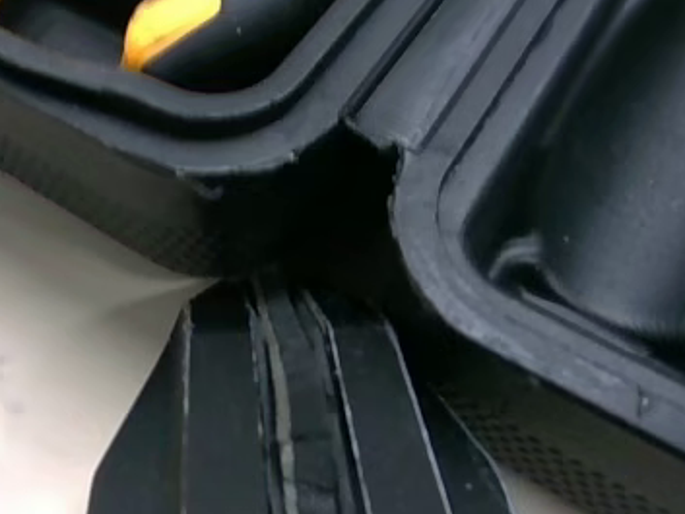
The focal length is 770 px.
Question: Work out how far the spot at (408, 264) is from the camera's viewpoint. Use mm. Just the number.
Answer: 69

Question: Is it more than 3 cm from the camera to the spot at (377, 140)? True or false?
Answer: True.

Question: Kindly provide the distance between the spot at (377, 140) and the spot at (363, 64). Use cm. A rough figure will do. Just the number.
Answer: 1

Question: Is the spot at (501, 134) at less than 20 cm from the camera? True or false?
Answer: True.

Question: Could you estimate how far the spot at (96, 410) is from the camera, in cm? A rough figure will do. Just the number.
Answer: 9

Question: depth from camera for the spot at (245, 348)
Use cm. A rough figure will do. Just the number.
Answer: 7

